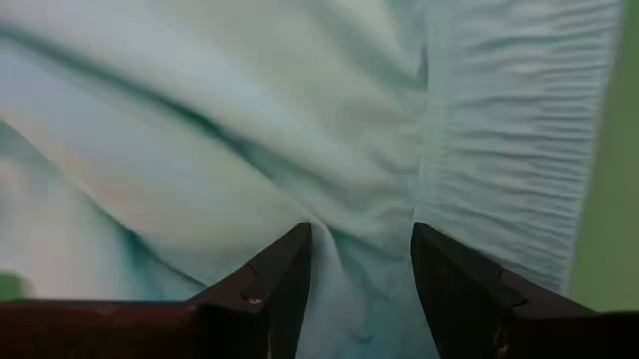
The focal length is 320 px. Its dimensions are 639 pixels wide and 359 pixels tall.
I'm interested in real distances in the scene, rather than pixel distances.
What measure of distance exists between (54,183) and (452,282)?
0.135 meters

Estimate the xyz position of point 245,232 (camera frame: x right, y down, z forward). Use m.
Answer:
(-0.027, 0.017, 0.113)

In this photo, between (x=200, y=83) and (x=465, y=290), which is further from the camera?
(x=200, y=83)

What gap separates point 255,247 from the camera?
11.3 centimetres

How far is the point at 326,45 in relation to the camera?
0.383 feet

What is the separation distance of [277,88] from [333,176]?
38mm

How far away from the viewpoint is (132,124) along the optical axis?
0.375ft

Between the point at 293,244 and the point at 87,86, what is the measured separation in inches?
3.86

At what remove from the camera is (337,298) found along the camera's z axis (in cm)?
11.5

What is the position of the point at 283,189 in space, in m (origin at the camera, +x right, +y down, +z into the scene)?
(-0.014, 0.003, 0.116)

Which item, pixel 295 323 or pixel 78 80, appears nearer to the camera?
pixel 295 323

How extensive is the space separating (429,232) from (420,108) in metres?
0.047

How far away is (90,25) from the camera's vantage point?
11.4cm

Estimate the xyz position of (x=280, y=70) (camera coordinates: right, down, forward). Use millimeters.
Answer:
(-15, -41, 117)

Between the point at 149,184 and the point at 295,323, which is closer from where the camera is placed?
the point at 295,323

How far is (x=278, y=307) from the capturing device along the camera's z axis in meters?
0.064

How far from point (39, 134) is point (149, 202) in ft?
0.147

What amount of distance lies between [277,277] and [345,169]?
0.181 ft

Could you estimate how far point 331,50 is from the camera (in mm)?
117

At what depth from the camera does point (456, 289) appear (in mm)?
73

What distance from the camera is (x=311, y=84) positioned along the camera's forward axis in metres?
0.116
